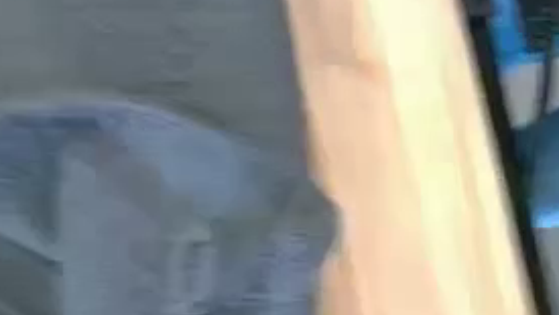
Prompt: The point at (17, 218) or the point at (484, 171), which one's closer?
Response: the point at (17, 218)

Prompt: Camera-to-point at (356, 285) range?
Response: 0.235 m

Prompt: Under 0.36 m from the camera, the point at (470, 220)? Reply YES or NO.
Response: YES

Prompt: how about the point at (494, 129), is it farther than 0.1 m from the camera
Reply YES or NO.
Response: YES

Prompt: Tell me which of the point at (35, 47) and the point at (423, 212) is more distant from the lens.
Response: the point at (423, 212)

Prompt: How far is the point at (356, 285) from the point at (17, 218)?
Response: 0.122 m

